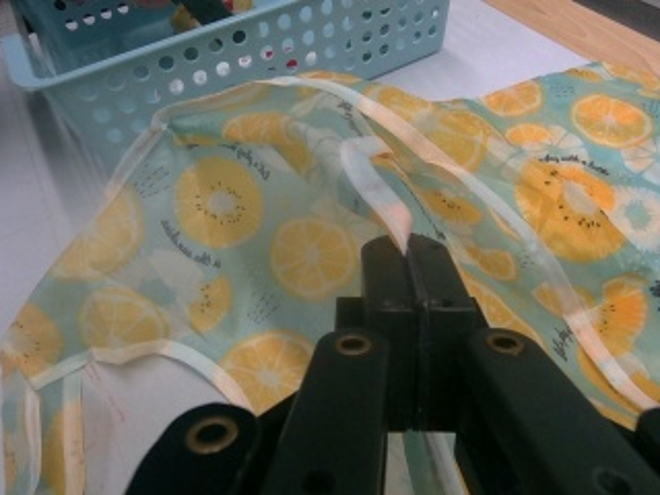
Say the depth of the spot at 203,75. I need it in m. ~0.275 meters.
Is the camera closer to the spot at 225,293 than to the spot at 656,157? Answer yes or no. Yes.
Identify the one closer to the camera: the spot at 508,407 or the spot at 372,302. The spot at 508,407.
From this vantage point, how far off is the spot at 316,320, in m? ~0.217 meters.
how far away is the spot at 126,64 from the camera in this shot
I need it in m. ~0.249 meters.
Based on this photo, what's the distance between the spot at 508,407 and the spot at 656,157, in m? ~0.286 meters.
